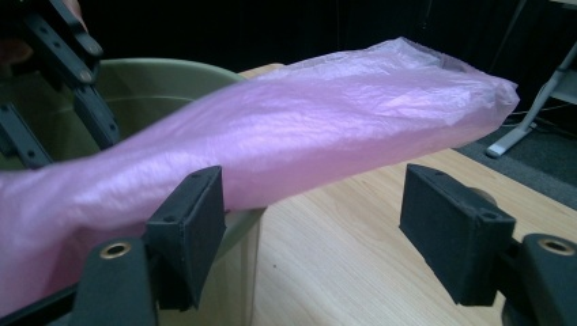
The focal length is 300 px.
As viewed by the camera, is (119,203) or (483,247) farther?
(119,203)

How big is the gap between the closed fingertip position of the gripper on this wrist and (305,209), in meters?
0.275

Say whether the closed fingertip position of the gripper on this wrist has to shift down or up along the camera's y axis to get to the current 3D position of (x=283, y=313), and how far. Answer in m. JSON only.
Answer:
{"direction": "down", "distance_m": 0.138}

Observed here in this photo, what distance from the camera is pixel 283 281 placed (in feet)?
1.006

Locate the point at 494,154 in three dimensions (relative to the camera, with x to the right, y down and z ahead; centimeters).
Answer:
(106.5, -4.4, 151.4)

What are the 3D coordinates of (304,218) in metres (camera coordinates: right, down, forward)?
(0.020, 0.069, 0.371)

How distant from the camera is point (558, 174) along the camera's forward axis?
1429 millimetres

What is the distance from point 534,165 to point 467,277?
185.4cm

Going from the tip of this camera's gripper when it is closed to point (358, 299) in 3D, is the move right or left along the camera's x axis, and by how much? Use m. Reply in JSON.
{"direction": "right", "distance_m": 0.062}

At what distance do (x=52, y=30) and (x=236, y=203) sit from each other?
0.170 metres

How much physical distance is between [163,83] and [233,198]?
0.179 metres

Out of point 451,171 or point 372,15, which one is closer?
point 451,171

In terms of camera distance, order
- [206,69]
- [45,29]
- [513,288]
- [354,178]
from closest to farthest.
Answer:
[513,288], [45,29], [206,69], [354,178]

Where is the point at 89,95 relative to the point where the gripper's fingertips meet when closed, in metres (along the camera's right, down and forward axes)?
(-0.129, -0.047, 0.066)

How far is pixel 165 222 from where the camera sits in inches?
2.50

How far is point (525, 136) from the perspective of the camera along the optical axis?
1677mm

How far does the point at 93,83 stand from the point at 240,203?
0.456ft

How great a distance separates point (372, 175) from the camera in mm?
436

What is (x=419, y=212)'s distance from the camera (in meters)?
0.086

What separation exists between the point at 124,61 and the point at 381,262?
0.316 metres

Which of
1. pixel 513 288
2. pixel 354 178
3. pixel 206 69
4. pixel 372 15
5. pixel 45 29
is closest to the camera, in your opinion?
pixel 513 288

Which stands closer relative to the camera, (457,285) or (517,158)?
(457,285)

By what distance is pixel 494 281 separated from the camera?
0.066 meters

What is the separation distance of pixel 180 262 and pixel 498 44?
7.344ft

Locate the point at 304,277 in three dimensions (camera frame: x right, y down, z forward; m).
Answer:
(0.017, 0.121, 0.311)

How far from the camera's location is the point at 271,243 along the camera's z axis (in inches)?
13.43

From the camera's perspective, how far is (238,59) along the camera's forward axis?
157.1cm
